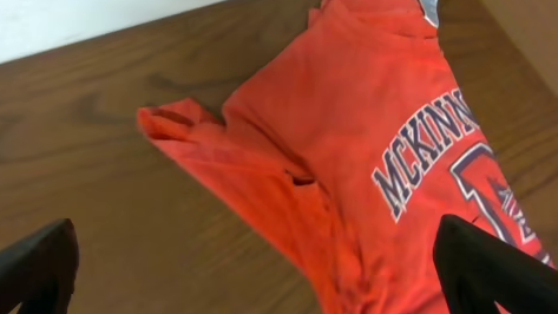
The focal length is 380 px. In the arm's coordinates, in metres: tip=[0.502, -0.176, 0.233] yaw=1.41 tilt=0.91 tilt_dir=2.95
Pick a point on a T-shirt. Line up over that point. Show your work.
T-shirt: pixel (346, 155)
Going straight down, the gripper lands at: (241, 289)
Offset right in the picture ≈ 0.093 m
Offset up in the picture ≈ 0.112 m
Picture right, in the arm's axes = (cos(yaw), sin(yaw)) = (cos(1.41), sin(1.41)) = (0.160, 0.987)
Picture up, in the arm's axes = (-sin(yaw), cos(yaw)) = (-0.987, 0.160)
Move = offset right × picture right + offset up × picture up = 0.093 × (0.160, 0.987) + 0.112 × (-0.987, 0.160) = (-0.096, 0.110) m
New position = tip + move = (0.502, -0.176) + (-0.096, 0.110) = (0.406, -0.066) m
Distance to move = √((-0.096)² + 0.110²) = 0.146 m
Lined up already (within 0.02 m)? 0.146 ≥ 0.02, so no
